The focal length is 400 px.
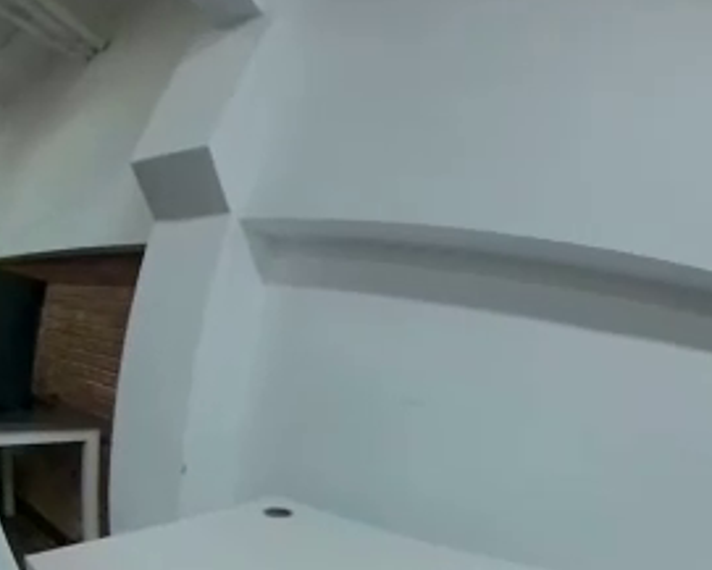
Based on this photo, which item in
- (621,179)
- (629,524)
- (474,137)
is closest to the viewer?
(629,524)

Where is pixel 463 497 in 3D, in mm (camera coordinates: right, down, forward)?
(241, 533, 899)

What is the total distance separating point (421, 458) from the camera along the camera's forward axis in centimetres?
98.8

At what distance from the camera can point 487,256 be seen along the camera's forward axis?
1062 mm

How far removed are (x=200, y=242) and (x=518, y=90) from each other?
100.5 cm

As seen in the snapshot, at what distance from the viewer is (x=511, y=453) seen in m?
0.872

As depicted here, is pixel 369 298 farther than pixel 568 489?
Yes

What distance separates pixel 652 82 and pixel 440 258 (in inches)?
29.75

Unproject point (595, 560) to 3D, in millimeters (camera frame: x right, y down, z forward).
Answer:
(531, 656, 676)

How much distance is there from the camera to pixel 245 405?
4.395 feet

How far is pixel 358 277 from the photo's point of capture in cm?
124.4

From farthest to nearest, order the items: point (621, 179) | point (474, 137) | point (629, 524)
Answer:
point (474, 137), point (621, 179), point (629, 524)

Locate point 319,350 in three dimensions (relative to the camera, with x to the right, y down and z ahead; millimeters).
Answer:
(-111, 187, 1243)

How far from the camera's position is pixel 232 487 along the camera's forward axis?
129.1 centimetres

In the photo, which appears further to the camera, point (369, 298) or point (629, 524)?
point (369, 298)

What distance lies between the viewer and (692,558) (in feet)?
1.796

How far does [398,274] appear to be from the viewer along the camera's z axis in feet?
3.872

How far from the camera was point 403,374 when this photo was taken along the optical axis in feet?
3.552

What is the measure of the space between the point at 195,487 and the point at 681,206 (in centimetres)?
153.4

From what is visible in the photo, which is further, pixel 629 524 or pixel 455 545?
pixel 455 545

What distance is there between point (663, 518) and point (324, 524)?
82.2cm

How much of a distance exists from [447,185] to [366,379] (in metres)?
0.557

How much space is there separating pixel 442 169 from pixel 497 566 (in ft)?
3.146
